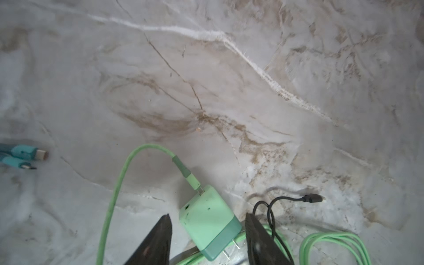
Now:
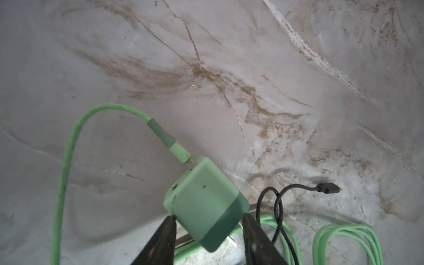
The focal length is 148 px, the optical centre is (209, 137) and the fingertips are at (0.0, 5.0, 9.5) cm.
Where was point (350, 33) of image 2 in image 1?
[319, 76]
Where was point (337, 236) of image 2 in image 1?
[326, 243]
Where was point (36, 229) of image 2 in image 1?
[91, 240]
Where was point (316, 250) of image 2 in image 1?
[302, 254]
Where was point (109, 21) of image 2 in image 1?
[140, 91]
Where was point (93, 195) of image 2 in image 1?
[129, 214]
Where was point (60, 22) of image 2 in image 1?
[109, 95]
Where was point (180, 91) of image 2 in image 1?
[189, 133]
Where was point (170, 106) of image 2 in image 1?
[182, 145]
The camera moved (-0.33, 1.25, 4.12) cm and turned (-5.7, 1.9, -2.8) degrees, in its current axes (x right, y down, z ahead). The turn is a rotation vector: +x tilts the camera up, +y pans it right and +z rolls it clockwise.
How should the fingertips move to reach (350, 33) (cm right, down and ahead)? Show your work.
Match in image 1: (319, 76)
Lens distortion: small
With the camera's turn undone = (319, 76) rotated by (5.7, -1.9, 2.8) degrees = (320, 65)
Parallax in y = 65 - 33 = 32 px
Pixels from centre = 65 - 137 = -72 px
Depth = (focal length × move down - pixels from centre × move ahead) / parallax = (148 × 1.25 - (-72) × 4.12) / 32 = (185 - (-296.64)) / 32 = 481.64 / 32 = 15.1 cm
Right of the camera ≈ 14.4 cm
Down from the camera ≈ -9.9 cm
From the fingertips = (right, down, depth) - fingertips = (14.4, -9.9, 15.1) - (0.0, 5.0, 9.5) = (14.4, -14.9, 5.6) cm
Between the fingers? no
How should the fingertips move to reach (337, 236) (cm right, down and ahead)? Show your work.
Match in image 1: (326, 243)
Lens distortion: small
With the camera's turn undone = (326, 243) rotated by (5.7, -1.9, 2.8) degrees = (307, 225)
Parallax in x = 307 - 337 = -30 px
Pixels from centre = 307 - 209 = 98 px
Depth = (focal length × move right - pixels from centre × move ahead) / parallax = (148 × (-0.33) - 98 × 4.12) / (-30) = (-48.84 - 403.76) / (-30) = -452.6 / (-30) = 15.1 cm
Right of the camera ≈ 13.2 cm
Down from the camera ≈ 9.4 cm
From the fingertips = (right, down, depth) - fingertips = (13.2, 9.4, 15.1) - (0.0, 5.0, 9.5) = (13.2, 4.4, 5.6) cm
Between the fingers? no
